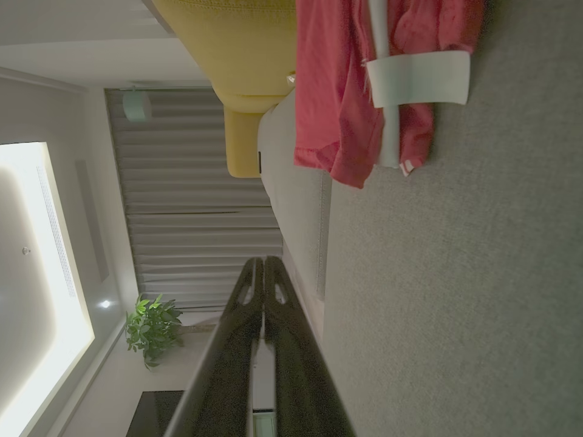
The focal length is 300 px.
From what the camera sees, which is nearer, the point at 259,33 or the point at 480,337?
the point at 480,337

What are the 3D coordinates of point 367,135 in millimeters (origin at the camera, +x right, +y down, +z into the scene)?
(48, -53, 200)

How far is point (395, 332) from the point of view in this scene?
8.92 inches

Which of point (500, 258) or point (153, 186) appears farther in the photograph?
point (153, 186)

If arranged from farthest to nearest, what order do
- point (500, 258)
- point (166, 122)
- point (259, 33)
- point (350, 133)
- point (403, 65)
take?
point (166, 122), point (259, 33), point (350, 133), point (403, 65), point (500, 258)

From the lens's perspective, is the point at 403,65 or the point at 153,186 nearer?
the point at 403,65

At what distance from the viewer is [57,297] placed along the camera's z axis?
2519 mm

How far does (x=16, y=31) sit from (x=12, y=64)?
2.129 feet

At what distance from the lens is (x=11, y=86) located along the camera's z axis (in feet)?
7.361

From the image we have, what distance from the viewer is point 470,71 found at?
16.3 cm

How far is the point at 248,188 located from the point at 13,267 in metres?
2.583

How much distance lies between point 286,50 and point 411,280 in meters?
0.607

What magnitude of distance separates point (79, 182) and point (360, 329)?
378.0 cm

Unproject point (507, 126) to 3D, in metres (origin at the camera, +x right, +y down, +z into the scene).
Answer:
(0.095, -0.040, 0.143)

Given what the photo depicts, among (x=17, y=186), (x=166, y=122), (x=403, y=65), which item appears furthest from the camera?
(x=166, y=122)

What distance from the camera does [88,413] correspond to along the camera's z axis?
2.493 m

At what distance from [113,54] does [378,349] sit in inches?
93.19

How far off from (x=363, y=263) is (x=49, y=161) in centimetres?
322.2

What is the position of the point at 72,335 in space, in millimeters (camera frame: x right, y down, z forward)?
(-2166, 1160, 2651)

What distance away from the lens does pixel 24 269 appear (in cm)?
221.2

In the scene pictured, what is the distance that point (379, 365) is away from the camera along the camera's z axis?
0.251m

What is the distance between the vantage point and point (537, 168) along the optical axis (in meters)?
0.130

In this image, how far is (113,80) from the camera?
2.884m
